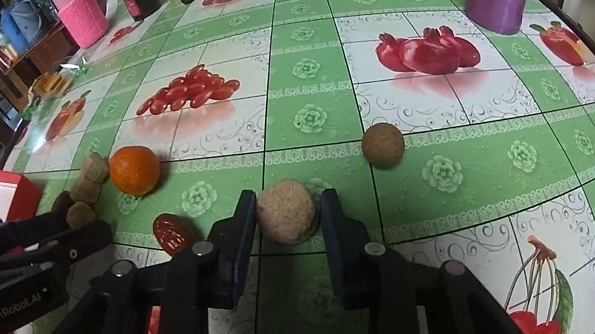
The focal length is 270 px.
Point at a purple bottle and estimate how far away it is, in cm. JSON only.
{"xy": [498, 7], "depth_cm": 16.3}
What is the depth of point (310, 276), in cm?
10.6
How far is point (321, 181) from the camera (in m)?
0.137
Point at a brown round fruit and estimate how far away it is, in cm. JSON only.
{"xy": [383, 141], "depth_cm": 12.2}
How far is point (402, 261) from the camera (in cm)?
6.9
